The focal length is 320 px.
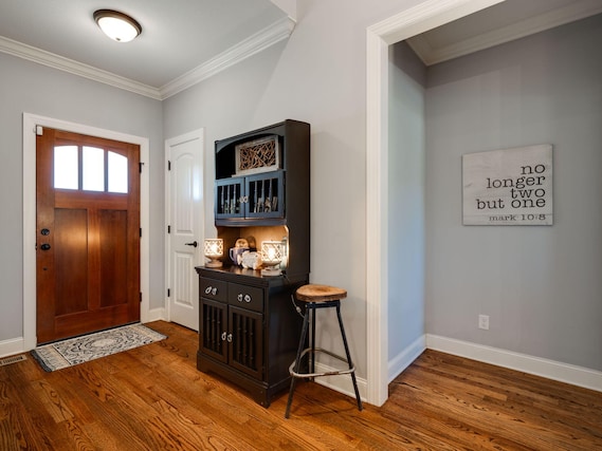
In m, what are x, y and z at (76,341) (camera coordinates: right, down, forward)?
(-2.20, 1.14, 3.14)

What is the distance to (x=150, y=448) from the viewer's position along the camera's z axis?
1.66 m

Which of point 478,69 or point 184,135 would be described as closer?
point 478,69

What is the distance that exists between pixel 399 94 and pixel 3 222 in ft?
11.8

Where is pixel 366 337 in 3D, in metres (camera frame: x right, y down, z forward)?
(0.44, 0.74, 2.10)

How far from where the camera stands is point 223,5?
2382 millimetres

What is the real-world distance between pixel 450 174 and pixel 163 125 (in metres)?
3.33

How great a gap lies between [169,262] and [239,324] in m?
1.96

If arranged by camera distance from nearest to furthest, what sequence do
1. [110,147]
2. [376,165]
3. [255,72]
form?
[376,165]
[255,72]
[110,147]

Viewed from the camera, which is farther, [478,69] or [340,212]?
[478,69]

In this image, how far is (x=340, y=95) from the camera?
2.22m

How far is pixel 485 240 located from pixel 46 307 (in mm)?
4097

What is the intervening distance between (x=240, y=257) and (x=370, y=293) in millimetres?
1097

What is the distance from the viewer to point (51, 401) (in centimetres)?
210

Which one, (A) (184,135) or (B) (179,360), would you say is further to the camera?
(A) (184,135)

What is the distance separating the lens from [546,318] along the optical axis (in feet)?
7.88

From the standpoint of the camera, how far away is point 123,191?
3.59m

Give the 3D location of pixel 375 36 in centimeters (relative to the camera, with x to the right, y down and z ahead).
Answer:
(47, -121, 202)

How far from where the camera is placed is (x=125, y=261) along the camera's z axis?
3618 mm

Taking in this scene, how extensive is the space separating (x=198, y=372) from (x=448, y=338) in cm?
219

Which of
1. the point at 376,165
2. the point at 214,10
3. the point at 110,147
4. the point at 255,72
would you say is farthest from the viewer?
the point at 110,147

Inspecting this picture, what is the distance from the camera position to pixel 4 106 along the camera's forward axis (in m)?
2.86

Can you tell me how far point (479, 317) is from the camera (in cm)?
271
